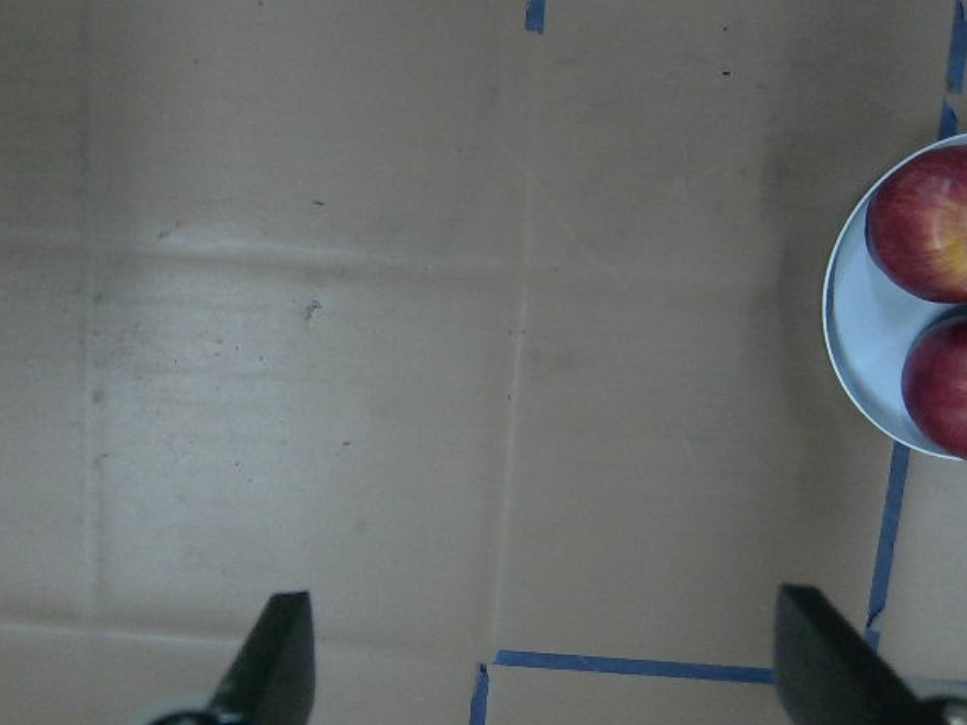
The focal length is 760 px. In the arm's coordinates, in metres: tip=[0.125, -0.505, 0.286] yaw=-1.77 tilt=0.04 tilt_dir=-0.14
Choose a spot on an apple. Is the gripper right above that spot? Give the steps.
Apple: at (935, 211)
Where the gripper would land: (509, 401)
Offset right in the image: about 0.204 m
Offset up in the image: about 0.098 m
Image right, in the arm's axes = (cos(yaw), sin(yaw)) = (cos(-1.77), sin(-1.77)) = (-0.198, -0.980)
Image up, in the arm's axes = (-sin(yaw), cos(yaw)) = (0.980, -0.198)
Move = offset right * image right + offset up * image up = 0.204 * (-0.198, -0.980) + 0.098 * (0.980, -0.198) = (0.056, -0.219) m
New position = tip + move = (0.125, -0.505) + (0.056, -0.219) = (0.181, -0.724) m
Length of the move = sqrt(0.056^2 + (-0.219)^2) = 0.226 m
Lined up (within 0.02 m)? 0.226 >= 0.02, so no
